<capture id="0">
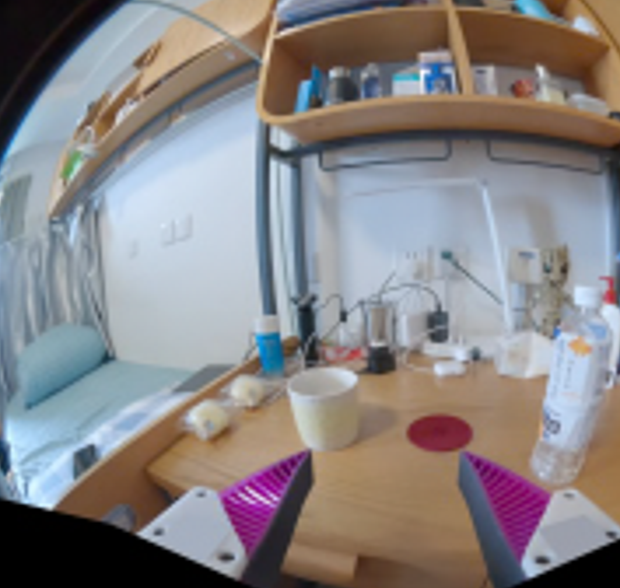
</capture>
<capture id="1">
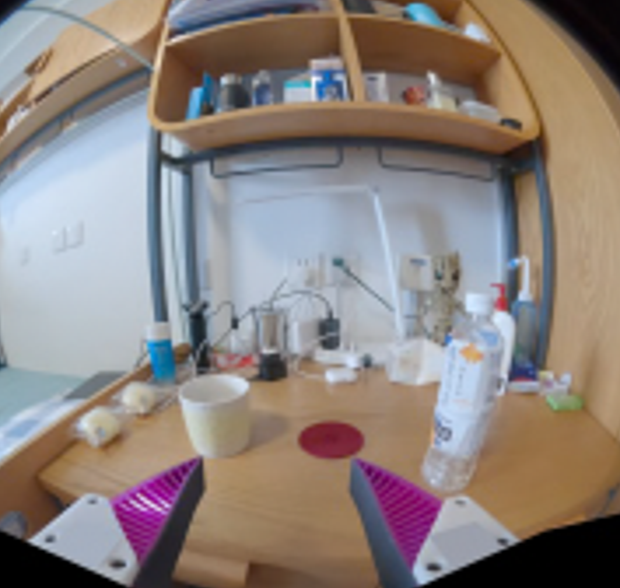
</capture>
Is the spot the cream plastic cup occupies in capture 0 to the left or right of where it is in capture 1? Right
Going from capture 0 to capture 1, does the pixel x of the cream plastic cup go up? No
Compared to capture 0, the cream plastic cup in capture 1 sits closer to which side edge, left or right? Left
